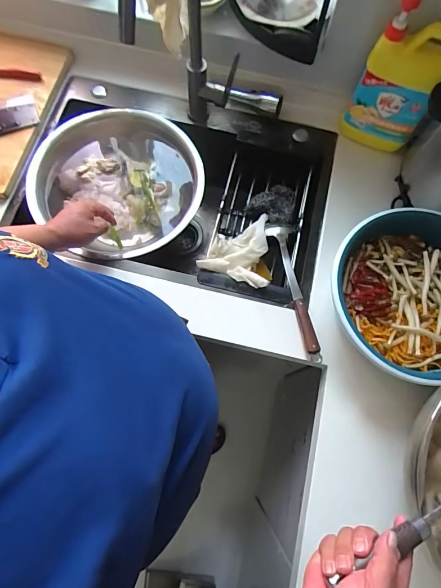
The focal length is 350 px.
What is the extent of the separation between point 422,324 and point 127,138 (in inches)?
30.35

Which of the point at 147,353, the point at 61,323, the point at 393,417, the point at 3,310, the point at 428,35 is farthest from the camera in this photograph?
the point at 393,417

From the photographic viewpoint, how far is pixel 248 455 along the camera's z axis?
1275 millimetres

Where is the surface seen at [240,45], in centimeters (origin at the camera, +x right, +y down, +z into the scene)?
(4.4, -53.2, 76.8)

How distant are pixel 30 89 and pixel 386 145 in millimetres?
803

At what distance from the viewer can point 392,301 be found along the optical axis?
62.1cm

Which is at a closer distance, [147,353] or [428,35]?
[147,353]

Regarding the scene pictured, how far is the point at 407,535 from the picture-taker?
355 millimetres

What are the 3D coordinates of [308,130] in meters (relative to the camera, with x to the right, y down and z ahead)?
(0.208, -0.384, 0.834)

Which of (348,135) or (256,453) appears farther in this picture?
(256,453)

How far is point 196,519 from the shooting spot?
4.177ft

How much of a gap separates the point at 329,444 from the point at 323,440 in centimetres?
1.7

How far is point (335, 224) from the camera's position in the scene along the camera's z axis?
3.010 feet

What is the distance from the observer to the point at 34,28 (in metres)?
0.824

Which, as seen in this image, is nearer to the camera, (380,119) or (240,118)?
(380,119)

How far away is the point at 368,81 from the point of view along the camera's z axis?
0.697 m

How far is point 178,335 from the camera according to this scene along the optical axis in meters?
0.405

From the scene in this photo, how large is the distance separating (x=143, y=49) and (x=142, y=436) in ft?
2.898

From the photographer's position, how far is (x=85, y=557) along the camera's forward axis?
183 mm

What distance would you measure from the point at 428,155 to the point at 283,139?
1.005 ft

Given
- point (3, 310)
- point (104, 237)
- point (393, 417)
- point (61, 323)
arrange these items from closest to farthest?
point (3, 310) < point (61, 323) < point (393, 417) < point (104, 237)

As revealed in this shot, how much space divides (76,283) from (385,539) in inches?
15.39

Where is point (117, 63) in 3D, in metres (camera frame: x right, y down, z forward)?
(-0.247, -0.553, 0.860)
